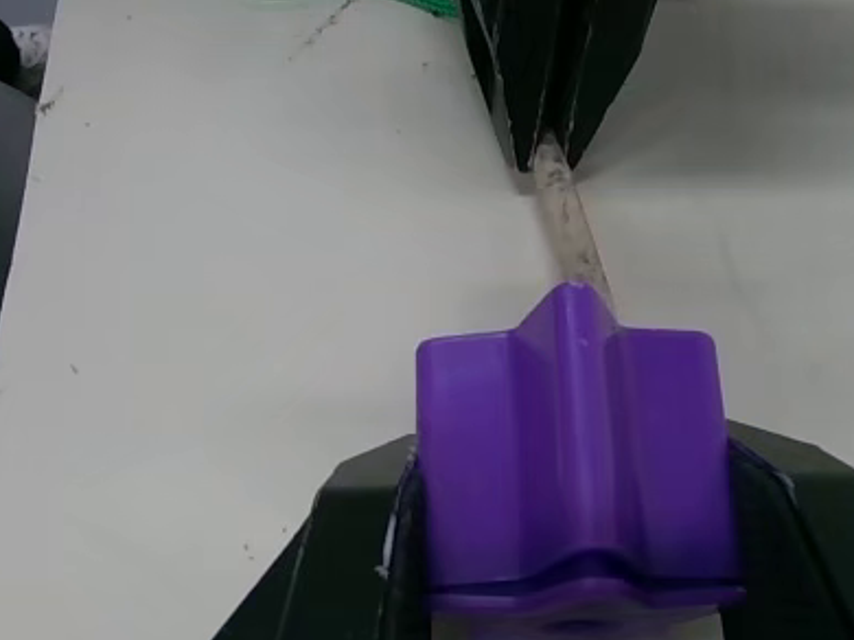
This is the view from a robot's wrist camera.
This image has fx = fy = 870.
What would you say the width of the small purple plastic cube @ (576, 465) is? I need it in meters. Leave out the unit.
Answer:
0.030
